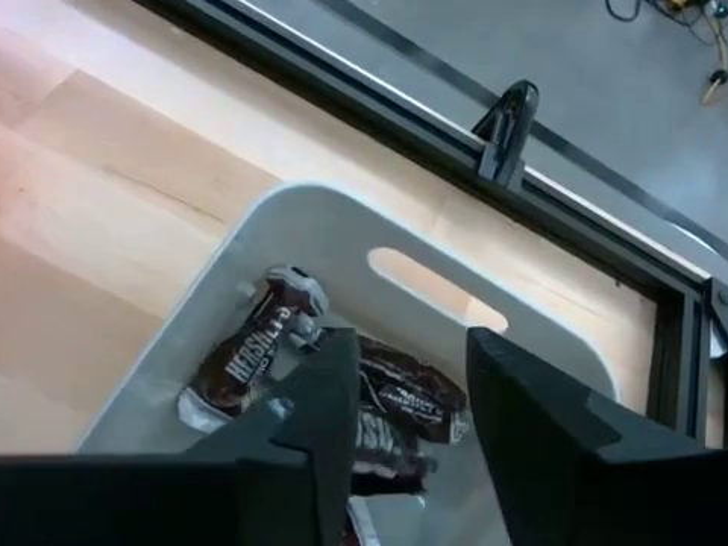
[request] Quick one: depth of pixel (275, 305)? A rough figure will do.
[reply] About 20 cm.
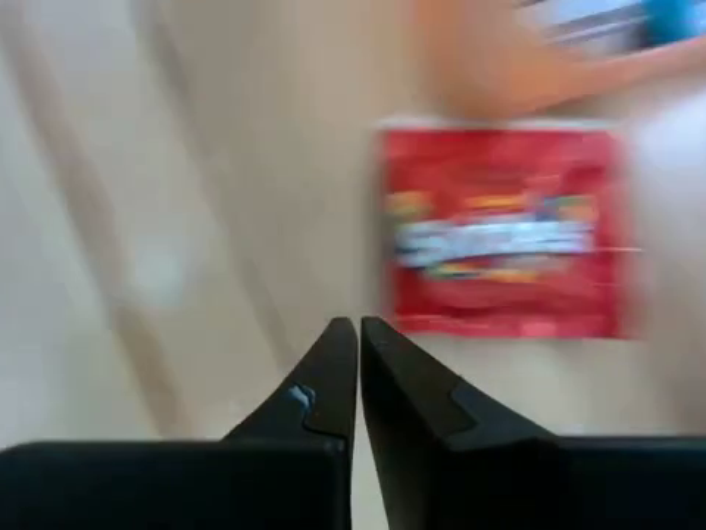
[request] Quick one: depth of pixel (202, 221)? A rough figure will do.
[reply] About 15 cm.
